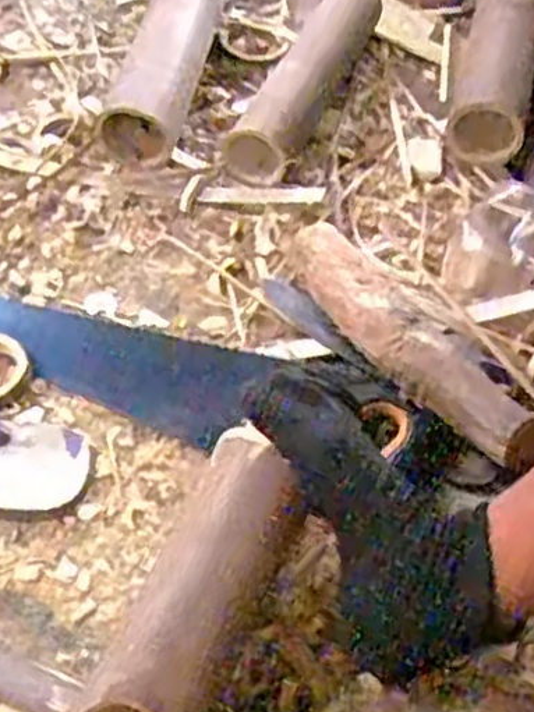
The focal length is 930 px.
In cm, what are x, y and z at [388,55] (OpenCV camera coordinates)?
(13.4, -33.3, 104.6)

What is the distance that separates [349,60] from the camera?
1.023m

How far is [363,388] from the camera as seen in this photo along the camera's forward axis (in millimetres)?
749

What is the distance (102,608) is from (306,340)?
0.907 feet

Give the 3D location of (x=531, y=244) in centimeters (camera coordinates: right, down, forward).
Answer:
(24.0, -10.1, 85.5)

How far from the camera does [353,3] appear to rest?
3.477 feet

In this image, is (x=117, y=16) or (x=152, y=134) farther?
(x=117, y=16)

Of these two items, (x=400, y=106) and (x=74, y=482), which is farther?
(x=400, y=106)

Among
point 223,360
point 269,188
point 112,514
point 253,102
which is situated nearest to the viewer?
point 112,514

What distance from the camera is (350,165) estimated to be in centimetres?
94.1

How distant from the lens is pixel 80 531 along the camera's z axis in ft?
2.271

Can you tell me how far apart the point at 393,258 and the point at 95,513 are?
354 mm

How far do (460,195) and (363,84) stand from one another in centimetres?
17.3

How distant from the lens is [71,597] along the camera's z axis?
0.663 meters

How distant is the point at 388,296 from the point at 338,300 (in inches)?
1.59

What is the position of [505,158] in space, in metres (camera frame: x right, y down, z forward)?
(0.236, -0.196, 0.936)

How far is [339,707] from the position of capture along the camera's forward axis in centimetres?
62.5

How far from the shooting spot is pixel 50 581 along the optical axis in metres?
0.668

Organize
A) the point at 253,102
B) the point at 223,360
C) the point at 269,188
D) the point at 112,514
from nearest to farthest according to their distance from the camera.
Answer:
the point at 112,514
the point at 223,360
the point at 269,188
the point at 253,102

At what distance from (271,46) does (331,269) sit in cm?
37.8

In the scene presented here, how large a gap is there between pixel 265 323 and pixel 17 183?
27.8 cm

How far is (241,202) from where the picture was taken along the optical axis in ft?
2.893

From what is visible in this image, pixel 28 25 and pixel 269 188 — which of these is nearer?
pixel 269 188
